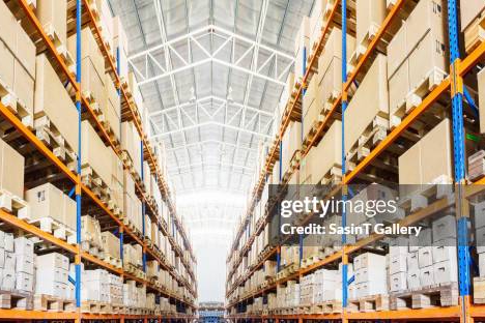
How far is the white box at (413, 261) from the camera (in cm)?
445.7
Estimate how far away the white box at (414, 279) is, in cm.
441.0
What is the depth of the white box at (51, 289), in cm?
551.6
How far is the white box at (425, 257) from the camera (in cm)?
423.0
